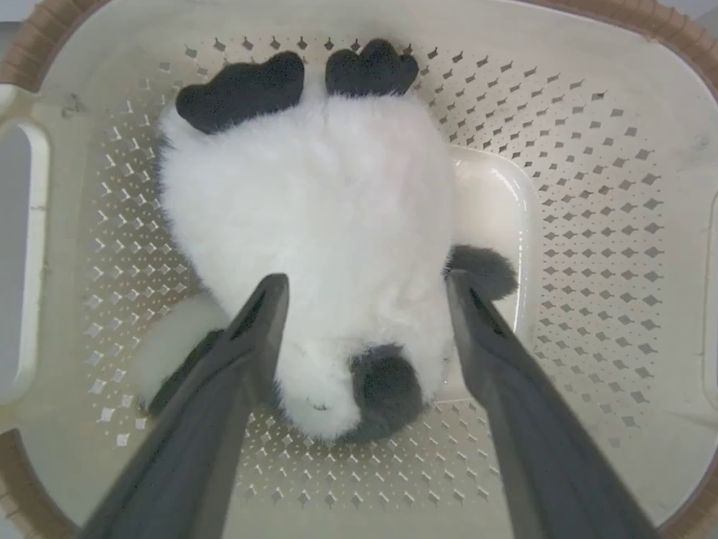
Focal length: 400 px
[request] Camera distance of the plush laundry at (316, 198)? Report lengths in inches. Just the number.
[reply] 6.5
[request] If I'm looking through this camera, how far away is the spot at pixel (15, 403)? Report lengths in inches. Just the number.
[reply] 5.2
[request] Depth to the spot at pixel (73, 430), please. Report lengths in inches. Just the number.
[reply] 5.9
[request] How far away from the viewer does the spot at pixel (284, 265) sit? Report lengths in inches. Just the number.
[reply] 6.9
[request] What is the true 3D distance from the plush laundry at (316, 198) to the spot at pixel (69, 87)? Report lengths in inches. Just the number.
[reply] 3.9
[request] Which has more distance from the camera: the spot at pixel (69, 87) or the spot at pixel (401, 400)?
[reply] spot at pixel (401, 400)
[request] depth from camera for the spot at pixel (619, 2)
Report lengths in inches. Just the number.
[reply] 5.7
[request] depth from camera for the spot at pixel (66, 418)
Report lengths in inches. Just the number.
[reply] 5.9
